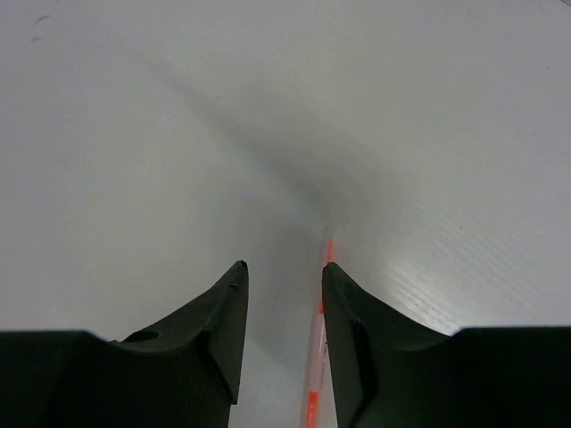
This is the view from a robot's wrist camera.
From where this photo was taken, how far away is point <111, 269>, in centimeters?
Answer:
25.1 cm
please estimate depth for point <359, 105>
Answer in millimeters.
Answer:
228 mm
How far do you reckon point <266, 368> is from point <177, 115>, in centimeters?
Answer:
18.5 cm
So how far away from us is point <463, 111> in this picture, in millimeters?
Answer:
217 mm
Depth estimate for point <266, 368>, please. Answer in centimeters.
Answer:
22.8 cm
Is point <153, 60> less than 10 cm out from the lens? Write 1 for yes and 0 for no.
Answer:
0
